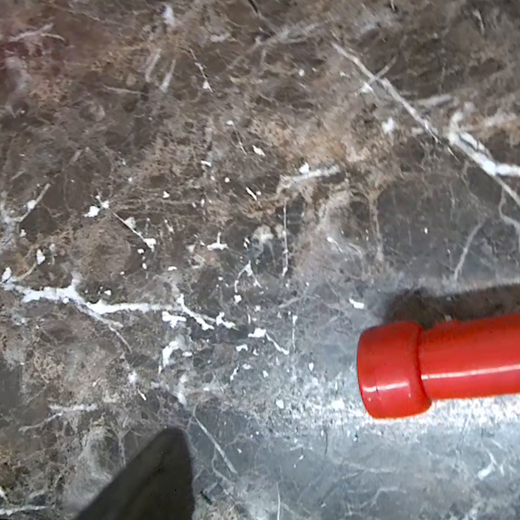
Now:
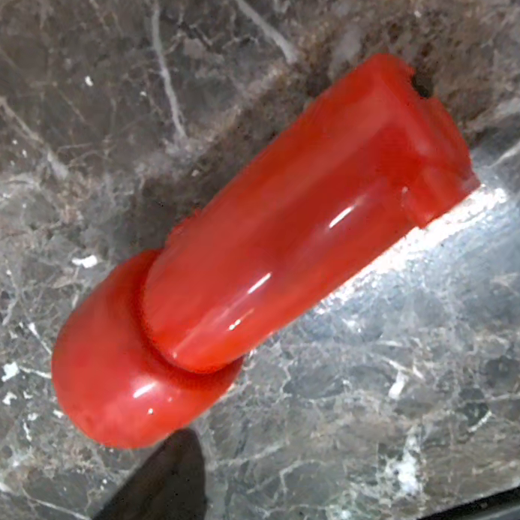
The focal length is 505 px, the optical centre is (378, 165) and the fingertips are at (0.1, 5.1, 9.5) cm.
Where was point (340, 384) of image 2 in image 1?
[453, 451]
